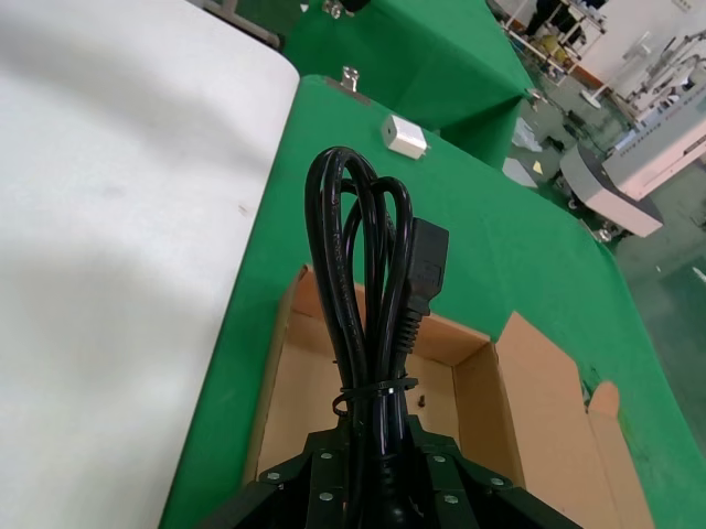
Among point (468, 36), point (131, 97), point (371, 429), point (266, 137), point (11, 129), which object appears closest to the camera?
point (371, 429)

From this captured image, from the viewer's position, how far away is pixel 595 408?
0.46 m

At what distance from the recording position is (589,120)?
4.82m

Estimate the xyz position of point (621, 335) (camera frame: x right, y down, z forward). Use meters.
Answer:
(0.377, 0.097, 0.607)

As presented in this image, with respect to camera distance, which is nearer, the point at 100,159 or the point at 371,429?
the point at 371,429

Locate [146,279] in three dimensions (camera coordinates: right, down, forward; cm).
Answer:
(-14.7, 0.8, 30.2)

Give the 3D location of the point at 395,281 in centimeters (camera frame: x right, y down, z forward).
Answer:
(1.3, 0.4, 13.8)

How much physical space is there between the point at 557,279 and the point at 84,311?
571 mm

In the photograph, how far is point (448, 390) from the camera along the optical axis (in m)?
0.38

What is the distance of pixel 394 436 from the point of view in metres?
0.13

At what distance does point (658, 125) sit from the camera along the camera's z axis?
265.7 centimetres

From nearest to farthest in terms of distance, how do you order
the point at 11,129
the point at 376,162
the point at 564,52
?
the point at 11,129 < the point at 376,162 < the point at 564,52

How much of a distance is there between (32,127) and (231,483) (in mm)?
302

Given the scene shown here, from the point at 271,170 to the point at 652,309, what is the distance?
3037 mm

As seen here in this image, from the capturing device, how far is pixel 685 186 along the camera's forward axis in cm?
510.9

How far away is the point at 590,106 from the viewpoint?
531.4 cm

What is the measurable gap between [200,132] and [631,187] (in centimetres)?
305.9

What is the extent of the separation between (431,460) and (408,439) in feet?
0.05

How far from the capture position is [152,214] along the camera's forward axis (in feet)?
1.11

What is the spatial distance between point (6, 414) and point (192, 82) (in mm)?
369

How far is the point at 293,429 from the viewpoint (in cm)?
29.2

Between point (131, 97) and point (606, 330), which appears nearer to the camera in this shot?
point (131, 97)

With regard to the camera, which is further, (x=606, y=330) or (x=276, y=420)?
(x=606, y=330)
